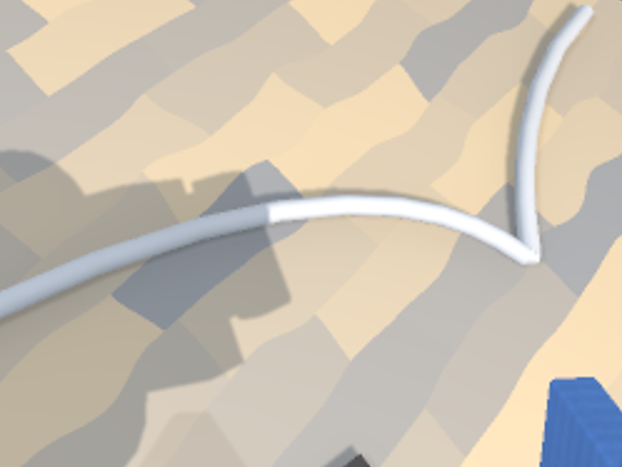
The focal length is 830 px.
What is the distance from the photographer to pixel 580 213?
226 mm

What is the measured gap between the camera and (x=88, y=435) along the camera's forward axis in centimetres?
15.8

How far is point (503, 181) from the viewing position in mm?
223

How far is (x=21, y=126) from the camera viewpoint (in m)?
0.18

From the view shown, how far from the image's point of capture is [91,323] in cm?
16.8

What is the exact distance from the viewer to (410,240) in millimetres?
204

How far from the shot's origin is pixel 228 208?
192 mm

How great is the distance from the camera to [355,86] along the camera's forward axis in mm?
223
